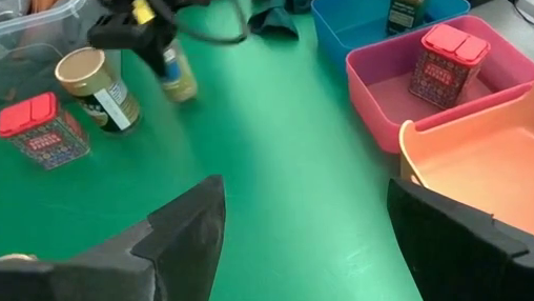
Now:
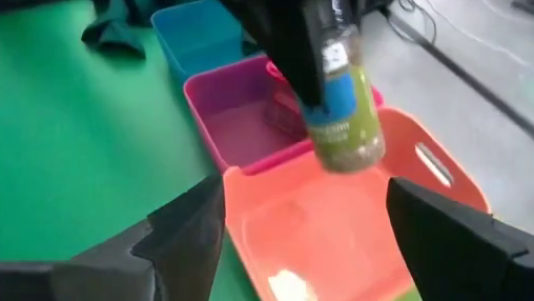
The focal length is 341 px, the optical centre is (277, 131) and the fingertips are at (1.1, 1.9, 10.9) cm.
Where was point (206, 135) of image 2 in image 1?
[370, 99]
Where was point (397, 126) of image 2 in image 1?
out of view
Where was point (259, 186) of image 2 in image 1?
[428, 142]
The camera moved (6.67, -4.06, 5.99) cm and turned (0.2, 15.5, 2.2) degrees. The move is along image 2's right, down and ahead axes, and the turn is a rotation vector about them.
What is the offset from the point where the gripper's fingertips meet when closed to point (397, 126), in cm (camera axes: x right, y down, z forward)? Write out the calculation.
In image 1: out of view, so can't triangulate
Depth by eye ≈ 34.2 cm
Right of the camera = (x − centre x) × depth ÷ focal length = (397 − 277) × 34.2 ÷ 341 = 12.0 cm
Down from the camera = (y − centre y) × depth ÷ focal length = (126 − 131) × 34.2 ÷ 341 = -0.5 cm
From the fingertips = (right, down, depth) − fingertips = (12.0, -0.5, 34.2) − (1.1, 1.9, 10.9) = (10.9, -2.4, 23.3) cm
Between the fingers? no
